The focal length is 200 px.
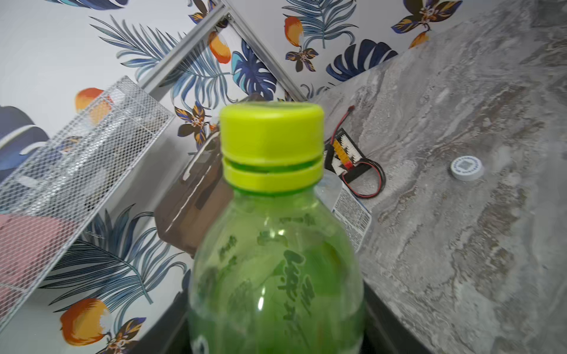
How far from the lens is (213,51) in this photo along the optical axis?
64.5 centimetres

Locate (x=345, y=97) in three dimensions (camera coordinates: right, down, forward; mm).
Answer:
(190, -188, 573)

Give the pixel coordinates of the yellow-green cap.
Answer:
(272,147)

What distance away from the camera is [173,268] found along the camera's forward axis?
1.609 feet

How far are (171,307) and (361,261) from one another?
0.918ft

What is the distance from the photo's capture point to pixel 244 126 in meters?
0.061

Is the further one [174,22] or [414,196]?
[174,22]

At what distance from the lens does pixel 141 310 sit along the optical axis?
446 millimetres

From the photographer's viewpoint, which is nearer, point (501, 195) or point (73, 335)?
point (501, 195)

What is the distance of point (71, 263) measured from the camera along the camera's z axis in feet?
1.272

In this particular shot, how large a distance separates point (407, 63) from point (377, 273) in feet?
1.468

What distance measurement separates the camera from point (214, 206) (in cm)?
35.5

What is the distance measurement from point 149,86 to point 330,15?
532mm

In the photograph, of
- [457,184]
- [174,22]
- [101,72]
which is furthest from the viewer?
[174,22]

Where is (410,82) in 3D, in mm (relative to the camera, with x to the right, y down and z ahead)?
(281, -170, 426)

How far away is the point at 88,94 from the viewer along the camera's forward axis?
43.2cm

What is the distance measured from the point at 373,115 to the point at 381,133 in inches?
2.59

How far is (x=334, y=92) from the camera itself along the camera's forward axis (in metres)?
0.638
